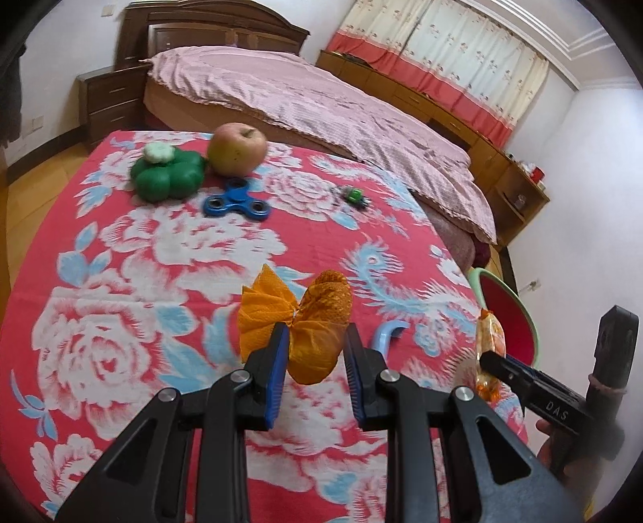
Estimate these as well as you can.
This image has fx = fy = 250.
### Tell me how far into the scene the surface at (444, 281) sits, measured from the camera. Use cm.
30.7

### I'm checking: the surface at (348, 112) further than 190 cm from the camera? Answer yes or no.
no

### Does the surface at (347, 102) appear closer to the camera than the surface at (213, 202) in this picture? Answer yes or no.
no

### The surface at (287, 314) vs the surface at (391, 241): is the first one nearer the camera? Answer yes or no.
yes

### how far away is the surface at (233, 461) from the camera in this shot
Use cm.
4.1

